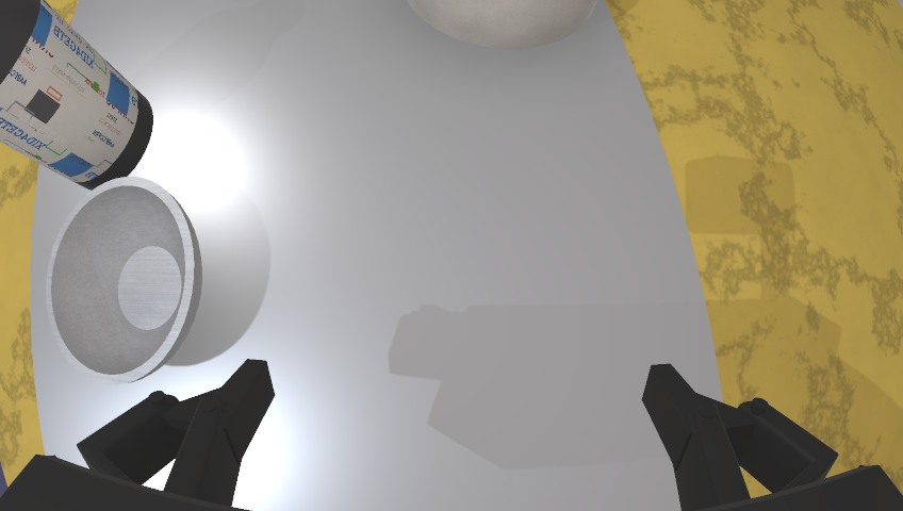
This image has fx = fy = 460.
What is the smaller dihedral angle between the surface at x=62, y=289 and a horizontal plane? 74 degrees
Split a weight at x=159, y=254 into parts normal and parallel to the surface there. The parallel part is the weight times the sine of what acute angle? 0 degrees
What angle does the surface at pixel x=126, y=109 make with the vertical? 0 degrees
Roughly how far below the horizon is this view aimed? 78 degrees
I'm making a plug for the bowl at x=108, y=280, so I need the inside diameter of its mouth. 0.078 m
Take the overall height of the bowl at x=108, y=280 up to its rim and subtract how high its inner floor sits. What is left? 0.028 m
